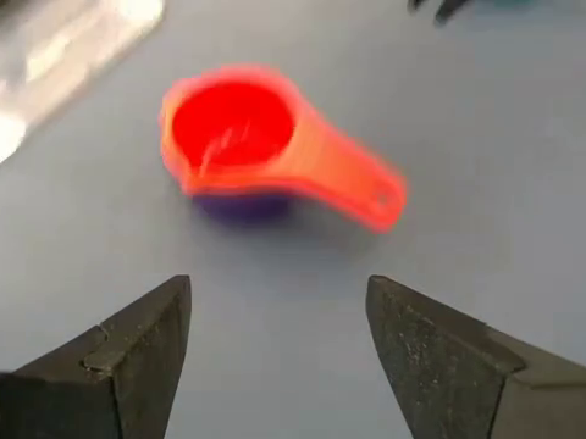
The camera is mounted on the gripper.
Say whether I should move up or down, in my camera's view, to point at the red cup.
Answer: up
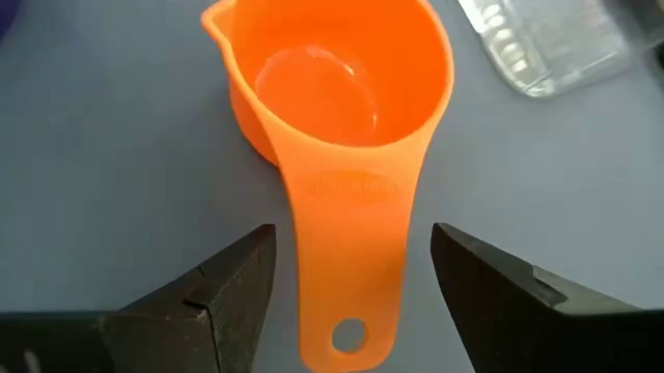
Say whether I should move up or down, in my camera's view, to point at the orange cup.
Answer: up
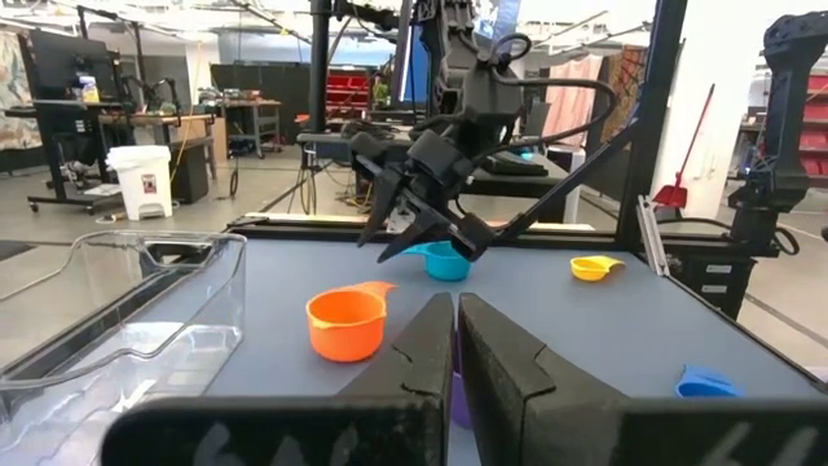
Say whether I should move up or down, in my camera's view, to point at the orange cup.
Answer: down
